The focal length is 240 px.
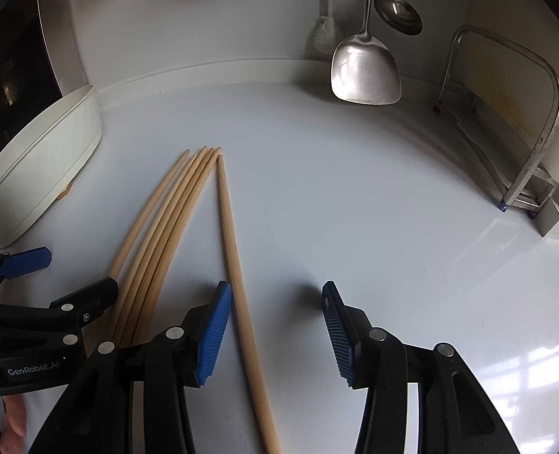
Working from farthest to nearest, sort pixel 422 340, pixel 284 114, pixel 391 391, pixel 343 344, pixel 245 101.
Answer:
pixel 245 101
pixel 284 114
pixel 422 340
pixel 343 344
pixel 391 391

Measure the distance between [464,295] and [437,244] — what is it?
42 mm

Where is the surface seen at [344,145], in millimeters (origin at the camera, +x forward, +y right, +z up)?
(213, 62, 79)

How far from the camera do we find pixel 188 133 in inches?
9.25

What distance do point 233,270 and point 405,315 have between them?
0.104 m

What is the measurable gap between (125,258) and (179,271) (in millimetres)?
46

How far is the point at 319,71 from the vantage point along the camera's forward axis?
0.994 ft

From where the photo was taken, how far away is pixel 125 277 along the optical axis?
130 mm

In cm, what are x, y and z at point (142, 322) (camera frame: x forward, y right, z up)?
(11.1, -7.8, -5.4)

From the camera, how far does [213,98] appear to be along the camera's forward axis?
295 millimetres

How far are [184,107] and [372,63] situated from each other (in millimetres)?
256

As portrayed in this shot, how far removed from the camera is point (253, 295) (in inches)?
4.99

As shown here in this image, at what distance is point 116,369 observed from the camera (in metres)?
0.052

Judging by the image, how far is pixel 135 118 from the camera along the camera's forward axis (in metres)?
0.284

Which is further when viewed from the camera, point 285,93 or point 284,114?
point 285,93

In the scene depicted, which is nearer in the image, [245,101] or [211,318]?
[211,318]

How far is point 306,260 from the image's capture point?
140 millimetres

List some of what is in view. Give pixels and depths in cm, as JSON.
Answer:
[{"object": "lone chopstick", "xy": [233, 249], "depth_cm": 14.3}, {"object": "hanging spatula", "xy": [366, 69], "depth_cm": 22.8}]
